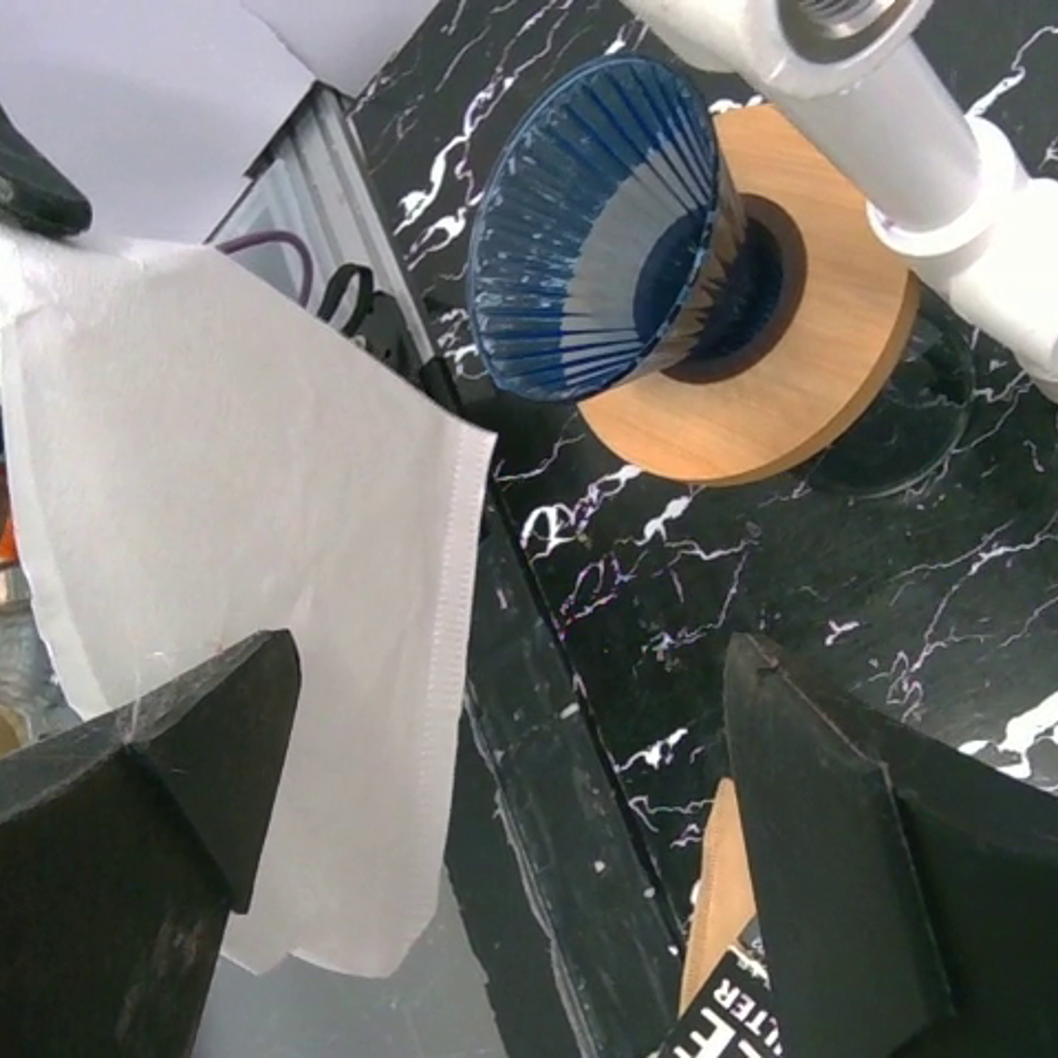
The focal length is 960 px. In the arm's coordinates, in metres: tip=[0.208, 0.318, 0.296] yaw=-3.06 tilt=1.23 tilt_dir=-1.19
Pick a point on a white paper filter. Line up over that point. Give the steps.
White paper filter: pixel (170, 435)
Going straight down, the gripper lands at: (996, 723)
Offset right in the picture: about -0.017 m
Offset up in the picture: about 0.026 m
Picture right, in the arm's axes = (cos(yaw), sin(yaw)) = (cos(-3.06), sin(-3.06)) = (-0.997, -0.082)
Picture up, in the arm's axes = (-sin(yaw), cos(yaw)) = (0.082, -0.997)
Move = offset right * picture right + offset up * picture up = -0.017 * (-0.997, -0.082) + 0.026 * (0.082, -0.997) = (0.019, -0.025) m
Goal = tip + move = (0.208, 0.318) + (0.019, -0.025) = (0.227, 0.293) m
Distance to move = sqrt(0.019^2 + (-0.025)^2) = 0.031 m
Lined up already (within 0.02 m)? 0.031 >= 0.02, so no
